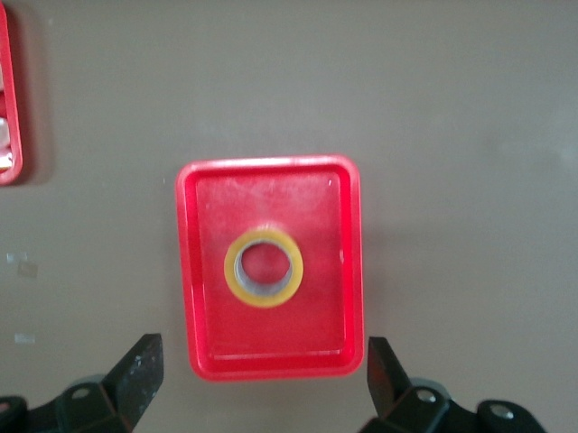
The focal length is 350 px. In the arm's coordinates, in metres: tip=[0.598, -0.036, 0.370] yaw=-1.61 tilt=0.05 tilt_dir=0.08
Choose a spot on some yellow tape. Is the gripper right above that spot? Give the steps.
Yellow tape: at (267, 234)
Where the gripper would land: (282, 245)
Offset right in the picture ≈ -0.022 m
Offset up in the picture ≈ 0.014 m
Picture right, in the arm's axes = (cos(yaw), sin(yaw)) = (cos(-1.61), sin(-1.61)) = (-0.039, -0.999)
Picture up, in the arm's axes = (-sin(yaw), cos(yaw)) = (0.999, -0.039)
Move = offset right × picture right + offset up × picture up = -0.022 × (-0.039, -0.999) + 0.014 × (0.999, -0.039) = (0.015, 0.021) m
Goal = tip + move = (0.598, -0.036) + (0.015, 0.021) = (0.613, -0.015) m
Distance to move = √(0.015² + 0.021²) = 0.026 m
Lined up (within 0.02 m)? 0.026 ≥ 0.02, so no
